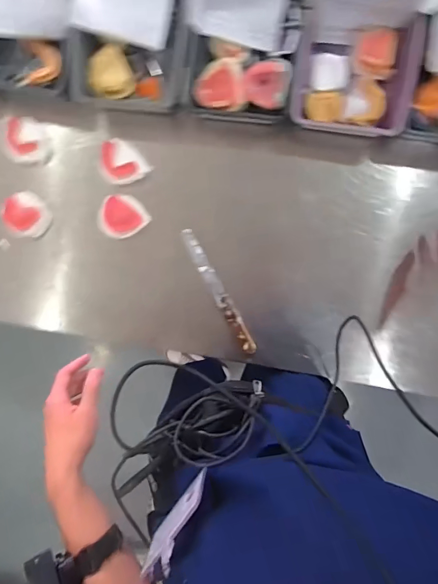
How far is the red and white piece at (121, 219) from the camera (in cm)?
70.7
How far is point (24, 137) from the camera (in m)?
0.687
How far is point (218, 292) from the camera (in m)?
0.704
